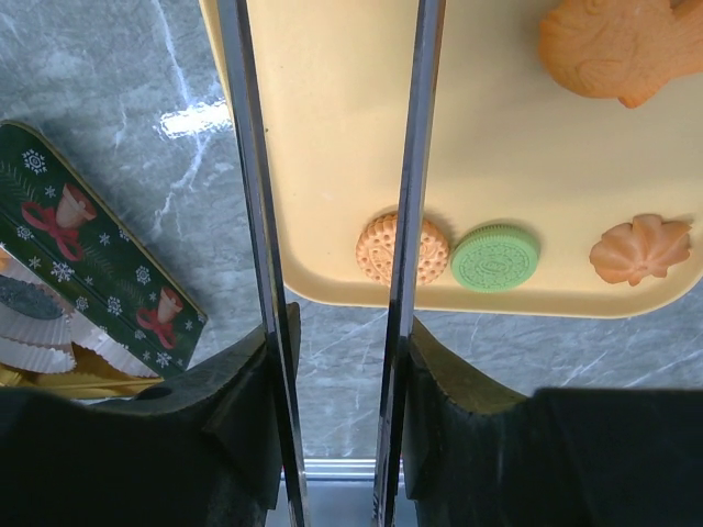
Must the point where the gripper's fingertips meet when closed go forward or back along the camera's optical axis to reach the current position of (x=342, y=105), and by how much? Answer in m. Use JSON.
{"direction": "forward", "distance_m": 0.028}

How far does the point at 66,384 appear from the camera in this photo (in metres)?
0.317

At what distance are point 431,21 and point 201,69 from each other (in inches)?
4.88

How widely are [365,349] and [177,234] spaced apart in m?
0.152

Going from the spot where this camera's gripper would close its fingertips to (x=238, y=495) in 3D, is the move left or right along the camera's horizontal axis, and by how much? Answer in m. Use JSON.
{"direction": "left", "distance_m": 0.017}

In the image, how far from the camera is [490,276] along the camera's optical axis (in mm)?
231

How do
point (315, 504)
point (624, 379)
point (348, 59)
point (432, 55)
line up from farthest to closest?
point (315, 504)
point (624, 379)
point (348, 59)
point (432, 55)

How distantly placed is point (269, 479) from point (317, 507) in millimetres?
651

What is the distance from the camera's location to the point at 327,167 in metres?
0.200

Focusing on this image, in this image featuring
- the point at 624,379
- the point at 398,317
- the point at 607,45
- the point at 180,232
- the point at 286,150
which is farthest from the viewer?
the point at 624,379

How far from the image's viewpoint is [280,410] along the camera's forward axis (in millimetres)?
109

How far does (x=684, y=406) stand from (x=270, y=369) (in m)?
0.083

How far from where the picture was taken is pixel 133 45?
16.9 centimetres

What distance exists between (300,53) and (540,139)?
0.104 meters

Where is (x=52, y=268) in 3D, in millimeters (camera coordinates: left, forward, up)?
(145, 202, -3)

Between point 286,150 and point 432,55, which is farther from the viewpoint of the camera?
point 286,150

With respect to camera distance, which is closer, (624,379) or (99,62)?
(99,62)

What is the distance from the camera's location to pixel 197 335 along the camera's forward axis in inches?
11.59

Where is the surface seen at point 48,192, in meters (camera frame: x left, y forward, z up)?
(0.148, 0.204, 0.033)

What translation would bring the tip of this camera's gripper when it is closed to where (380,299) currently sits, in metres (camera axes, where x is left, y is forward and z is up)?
(-0.018, 0.104, -0.004)

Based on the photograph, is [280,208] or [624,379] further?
[624,379]

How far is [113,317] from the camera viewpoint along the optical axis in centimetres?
23.1

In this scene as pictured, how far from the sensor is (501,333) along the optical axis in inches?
11.32

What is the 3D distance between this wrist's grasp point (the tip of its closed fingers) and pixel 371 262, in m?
0.082

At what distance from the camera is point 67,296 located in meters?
0.208

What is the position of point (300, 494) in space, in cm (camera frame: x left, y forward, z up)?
(1.7, 12.5, -6.8)

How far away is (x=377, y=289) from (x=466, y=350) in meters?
0.096
